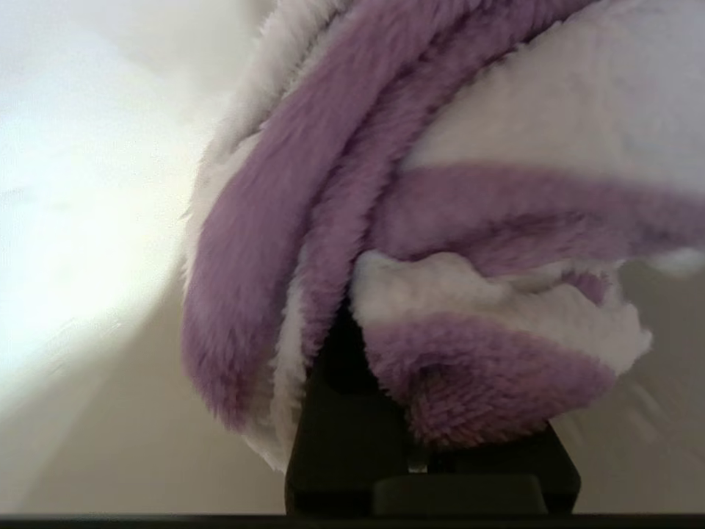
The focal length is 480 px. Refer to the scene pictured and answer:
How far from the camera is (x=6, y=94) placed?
144 millimetres

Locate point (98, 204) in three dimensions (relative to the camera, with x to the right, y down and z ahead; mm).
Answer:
(-88, -21, 166)

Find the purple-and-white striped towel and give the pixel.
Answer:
(471, 220)

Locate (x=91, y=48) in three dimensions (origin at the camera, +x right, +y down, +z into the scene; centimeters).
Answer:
(-7.8, -6.5, 14.3)

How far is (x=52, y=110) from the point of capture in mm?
148

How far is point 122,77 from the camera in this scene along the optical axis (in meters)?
0.149

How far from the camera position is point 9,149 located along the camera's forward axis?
0.493ft

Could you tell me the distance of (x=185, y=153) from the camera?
165 mm

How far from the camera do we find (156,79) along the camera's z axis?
0.151m

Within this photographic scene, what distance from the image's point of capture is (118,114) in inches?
6.04

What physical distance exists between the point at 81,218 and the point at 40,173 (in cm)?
1.9

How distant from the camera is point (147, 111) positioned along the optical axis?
15.5cm
